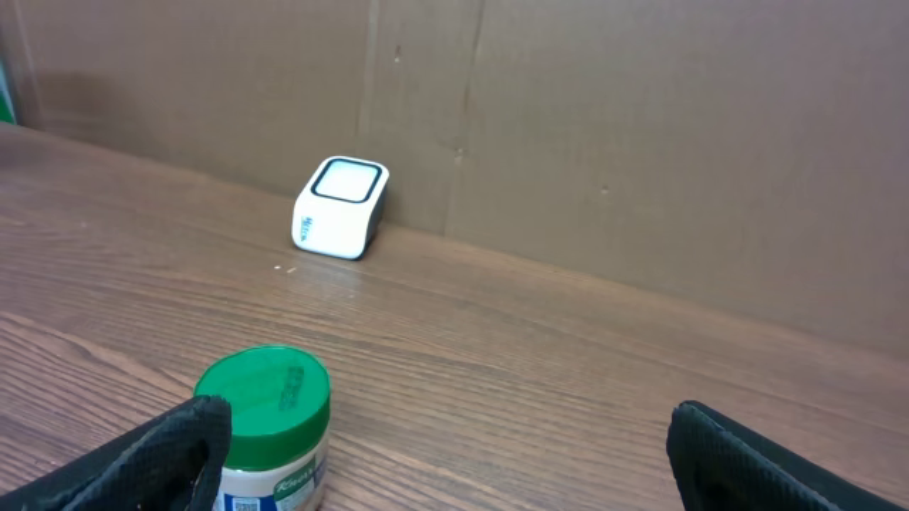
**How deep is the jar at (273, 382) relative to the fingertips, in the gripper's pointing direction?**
Moving straight along its axis, the tool tip reaches the level of the jar at (273, 382) after 11.6 cm.

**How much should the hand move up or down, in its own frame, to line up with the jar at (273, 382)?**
The up/down offset of the jar at (273, 382) from the tool axis, in the gripper's own frame, is 8.8 cm down.

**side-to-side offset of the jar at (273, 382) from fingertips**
The left-right offset of the jar at (273, 382) with respect to the end effector is 9.2 cm left.

